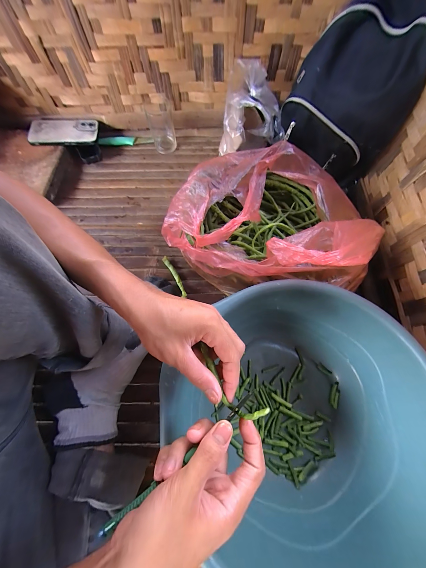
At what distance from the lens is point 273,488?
0.36 meters

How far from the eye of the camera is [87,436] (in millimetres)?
340

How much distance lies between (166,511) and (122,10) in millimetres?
728

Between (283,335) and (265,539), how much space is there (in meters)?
0.27

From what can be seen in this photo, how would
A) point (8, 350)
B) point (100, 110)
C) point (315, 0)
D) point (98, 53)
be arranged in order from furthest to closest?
point (100, 110), point (98, 53), point (315, 0), point (8, 350)

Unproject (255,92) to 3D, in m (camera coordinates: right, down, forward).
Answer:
(0.084, -0.385, 0.436)

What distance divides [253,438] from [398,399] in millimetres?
269

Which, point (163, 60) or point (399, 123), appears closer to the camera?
point (399, 123)

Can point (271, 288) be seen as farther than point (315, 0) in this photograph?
No

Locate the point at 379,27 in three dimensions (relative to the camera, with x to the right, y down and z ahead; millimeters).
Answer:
(291, -449, 383)

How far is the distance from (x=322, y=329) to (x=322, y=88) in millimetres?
464

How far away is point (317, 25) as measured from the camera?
0.43m

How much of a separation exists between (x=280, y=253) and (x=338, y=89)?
374 millimetres

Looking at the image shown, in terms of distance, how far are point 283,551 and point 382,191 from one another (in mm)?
599

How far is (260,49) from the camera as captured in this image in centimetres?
47.2

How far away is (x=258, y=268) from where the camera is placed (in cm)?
32.8

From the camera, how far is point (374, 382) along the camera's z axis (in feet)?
1.19

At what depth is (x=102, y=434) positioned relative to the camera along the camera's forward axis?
0.35 m

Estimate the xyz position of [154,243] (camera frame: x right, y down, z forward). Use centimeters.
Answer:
(-13.8, -9.5, 51.2)

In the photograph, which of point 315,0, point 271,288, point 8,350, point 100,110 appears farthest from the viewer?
point 100,110

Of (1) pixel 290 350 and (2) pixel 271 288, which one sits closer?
(2) pixel 271 288

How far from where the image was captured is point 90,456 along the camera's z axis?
0.32 metres

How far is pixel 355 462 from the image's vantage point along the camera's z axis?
0.35 m
